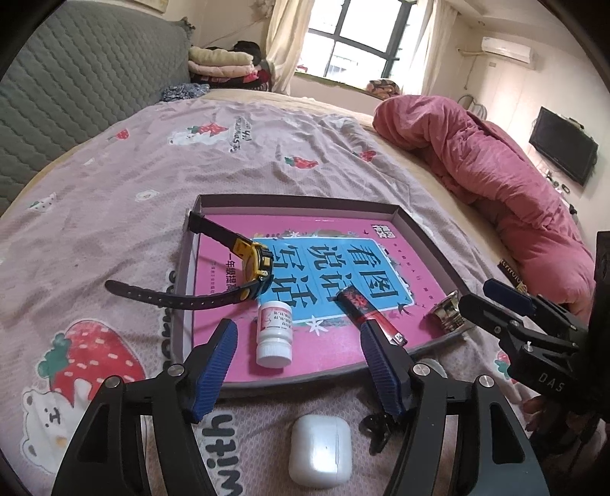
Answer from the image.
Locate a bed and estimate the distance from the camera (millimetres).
(160, 160), 354 millimeters
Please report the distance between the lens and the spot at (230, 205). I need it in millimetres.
282
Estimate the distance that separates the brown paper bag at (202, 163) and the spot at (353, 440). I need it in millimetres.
Not in this picture.
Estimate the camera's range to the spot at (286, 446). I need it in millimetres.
127
